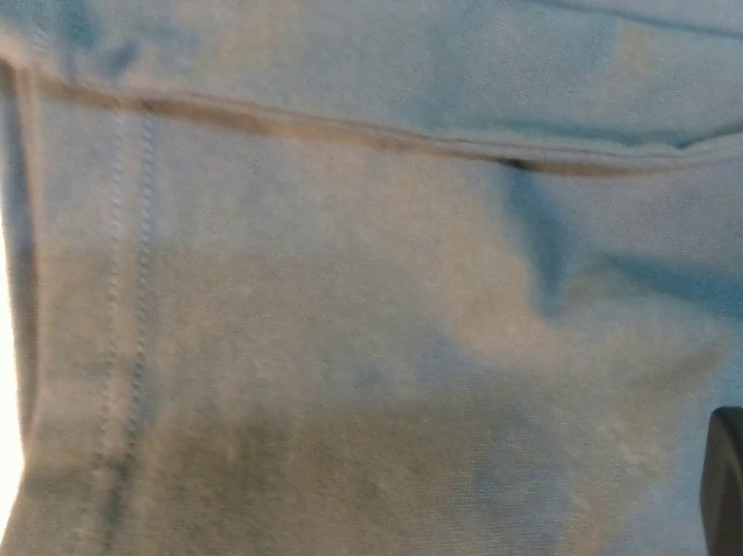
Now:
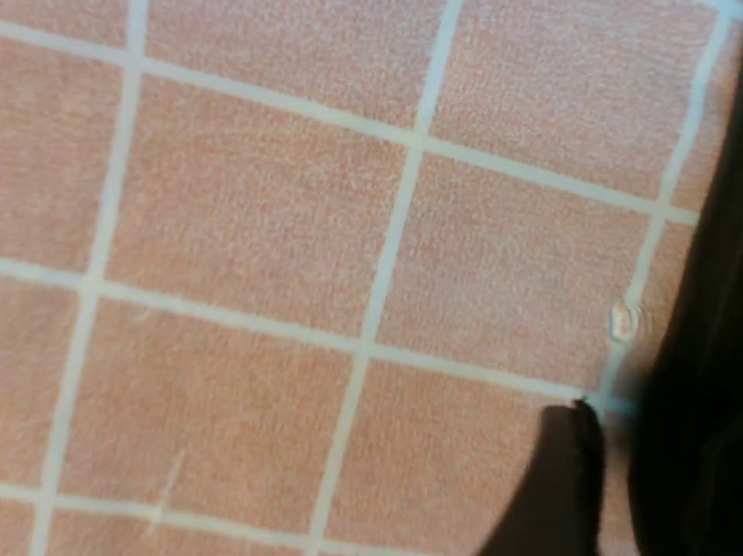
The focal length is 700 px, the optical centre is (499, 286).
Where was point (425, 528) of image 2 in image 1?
out of view
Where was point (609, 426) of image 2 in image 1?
on the gripper
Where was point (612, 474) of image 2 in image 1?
on the gripper
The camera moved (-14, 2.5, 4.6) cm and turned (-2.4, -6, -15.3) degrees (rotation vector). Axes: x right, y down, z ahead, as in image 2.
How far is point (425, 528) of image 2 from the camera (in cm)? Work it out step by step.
Match in image 1: out of view, so can't triangulate
Depth ≈ 13.7 cm
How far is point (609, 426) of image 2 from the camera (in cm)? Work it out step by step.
Match in image 1: it moves with the camera, so can't triangulate
Depth ≈ 10.6 cm
